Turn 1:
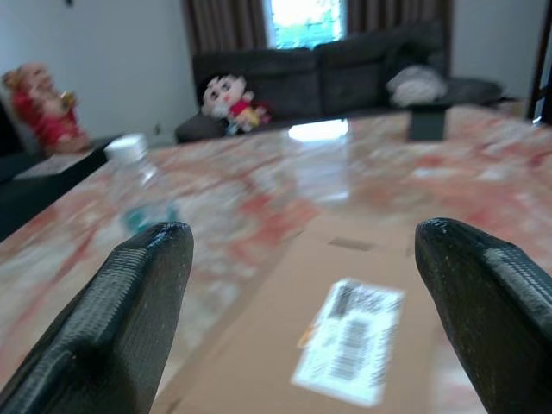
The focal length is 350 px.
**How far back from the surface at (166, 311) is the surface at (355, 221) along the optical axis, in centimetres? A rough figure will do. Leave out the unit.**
32

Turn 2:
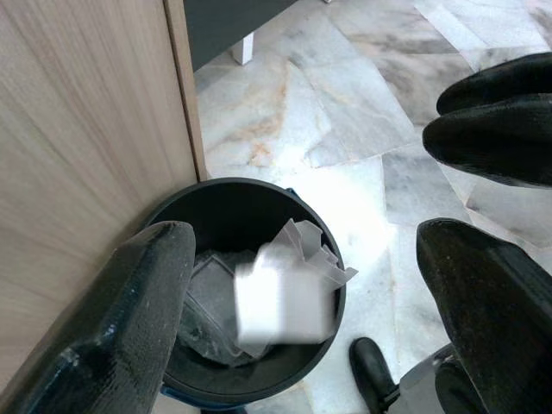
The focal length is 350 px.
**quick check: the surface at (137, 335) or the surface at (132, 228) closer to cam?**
surface at (137, 335)

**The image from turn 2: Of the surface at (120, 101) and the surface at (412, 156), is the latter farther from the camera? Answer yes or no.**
Yes

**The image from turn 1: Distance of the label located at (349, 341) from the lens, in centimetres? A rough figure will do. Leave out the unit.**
24

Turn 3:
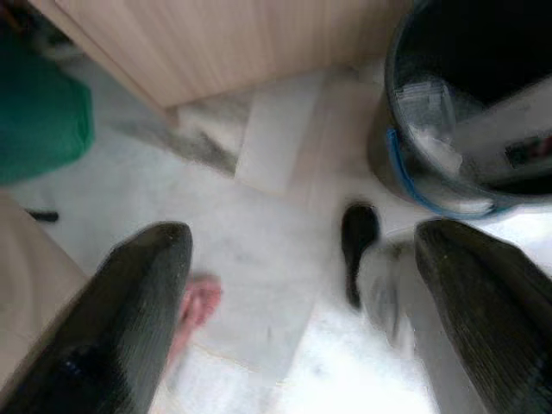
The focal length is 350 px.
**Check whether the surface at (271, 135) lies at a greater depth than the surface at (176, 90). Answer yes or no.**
Yes

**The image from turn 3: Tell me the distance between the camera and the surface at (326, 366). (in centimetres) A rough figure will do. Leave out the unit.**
61

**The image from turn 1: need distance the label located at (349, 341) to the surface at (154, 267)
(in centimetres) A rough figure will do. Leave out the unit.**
20

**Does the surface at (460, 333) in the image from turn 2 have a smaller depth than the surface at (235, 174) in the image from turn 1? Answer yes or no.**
Yes

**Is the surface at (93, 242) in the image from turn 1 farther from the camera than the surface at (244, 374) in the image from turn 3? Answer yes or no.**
No

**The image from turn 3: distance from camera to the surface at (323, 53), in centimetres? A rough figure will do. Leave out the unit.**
56

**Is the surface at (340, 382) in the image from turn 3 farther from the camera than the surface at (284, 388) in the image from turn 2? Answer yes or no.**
Yes

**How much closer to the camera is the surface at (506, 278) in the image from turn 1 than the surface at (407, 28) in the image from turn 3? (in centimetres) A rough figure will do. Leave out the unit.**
35

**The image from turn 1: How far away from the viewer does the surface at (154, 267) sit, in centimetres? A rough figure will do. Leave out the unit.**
7

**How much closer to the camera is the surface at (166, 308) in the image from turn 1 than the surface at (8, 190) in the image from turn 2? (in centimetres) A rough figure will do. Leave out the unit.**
19

